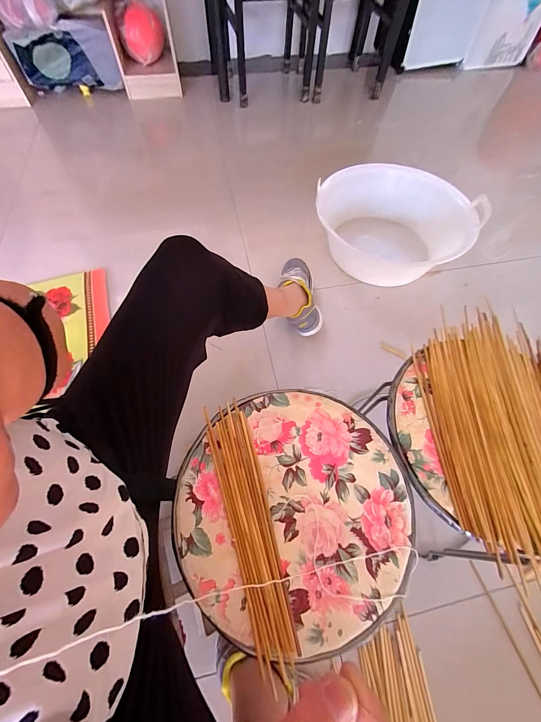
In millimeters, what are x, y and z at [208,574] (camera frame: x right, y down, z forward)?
(-68, 231, 318)

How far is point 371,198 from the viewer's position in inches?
40.96

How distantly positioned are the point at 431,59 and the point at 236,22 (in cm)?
116.7

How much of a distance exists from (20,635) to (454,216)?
3.955 ft

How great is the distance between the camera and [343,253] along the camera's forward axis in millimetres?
890

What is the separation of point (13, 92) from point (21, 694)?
216.3cm

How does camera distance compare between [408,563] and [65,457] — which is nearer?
[65,457]

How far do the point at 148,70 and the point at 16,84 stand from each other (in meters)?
0.604

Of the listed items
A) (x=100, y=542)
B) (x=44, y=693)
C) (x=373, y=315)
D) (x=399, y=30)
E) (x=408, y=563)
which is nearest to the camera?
(x=44, y=693)

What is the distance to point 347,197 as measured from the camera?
105.2cm

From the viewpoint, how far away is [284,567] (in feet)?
1.047

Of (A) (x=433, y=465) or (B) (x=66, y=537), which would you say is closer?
(B) (x=66, y=537)

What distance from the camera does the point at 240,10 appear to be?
4.355ft

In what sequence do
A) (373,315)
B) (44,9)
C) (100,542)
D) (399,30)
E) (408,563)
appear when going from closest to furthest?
1. (100,542)
2. (408,563)
3. (373,315)
4. (44,9)
5. (399,30)

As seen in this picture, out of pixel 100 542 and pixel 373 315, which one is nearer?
pixel 100 542

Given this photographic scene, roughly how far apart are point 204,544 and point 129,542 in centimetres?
8.8

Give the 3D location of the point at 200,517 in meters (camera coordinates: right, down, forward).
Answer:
(-0.082, 0.182, 0.343)

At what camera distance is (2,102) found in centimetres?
141.9

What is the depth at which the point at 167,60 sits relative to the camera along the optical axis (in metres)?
1.496

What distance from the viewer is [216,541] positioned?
0.332 metres

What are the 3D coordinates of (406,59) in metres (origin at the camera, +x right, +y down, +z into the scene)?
(0.777, -1.718, 1.675)

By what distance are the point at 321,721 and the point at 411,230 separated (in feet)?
4.033

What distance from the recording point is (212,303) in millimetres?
540
